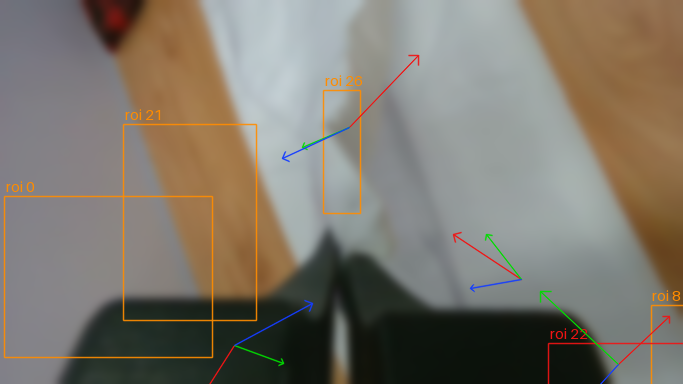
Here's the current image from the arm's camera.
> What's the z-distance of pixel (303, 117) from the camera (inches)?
11.5 in.
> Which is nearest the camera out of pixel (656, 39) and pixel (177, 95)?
Pixel (656, 39).
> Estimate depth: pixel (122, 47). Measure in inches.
20.4 in.
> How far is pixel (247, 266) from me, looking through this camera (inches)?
16.2 in.
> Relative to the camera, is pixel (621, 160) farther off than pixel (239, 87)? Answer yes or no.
No.
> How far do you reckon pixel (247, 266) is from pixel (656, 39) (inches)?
15.6 in.
